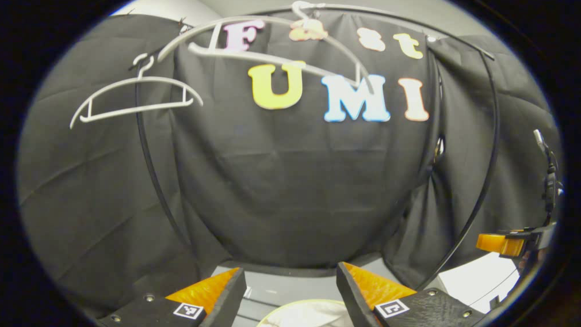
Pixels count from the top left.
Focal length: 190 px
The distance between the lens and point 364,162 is 1.134 metres.
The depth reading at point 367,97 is 1.055 metres.
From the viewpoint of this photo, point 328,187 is 1.191 metres away.
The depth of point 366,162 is 1.133 metres.
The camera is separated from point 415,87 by 0.982 metres.
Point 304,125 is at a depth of 1.127 metres.
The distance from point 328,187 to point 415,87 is 1.054 metres.
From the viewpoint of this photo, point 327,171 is 1.171 metres away.
